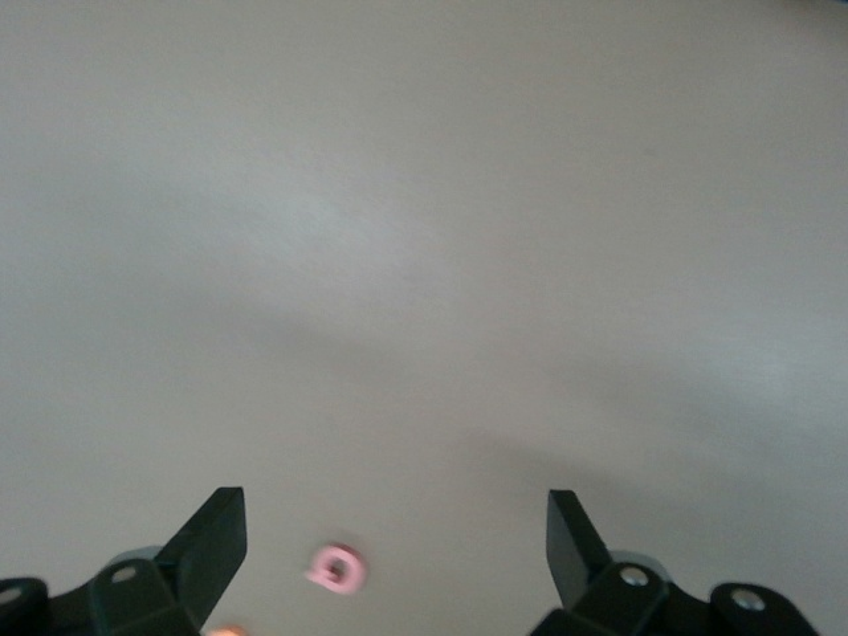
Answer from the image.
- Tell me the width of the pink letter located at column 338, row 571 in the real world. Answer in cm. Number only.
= 4.0
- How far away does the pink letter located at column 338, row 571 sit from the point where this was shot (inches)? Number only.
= 14.6
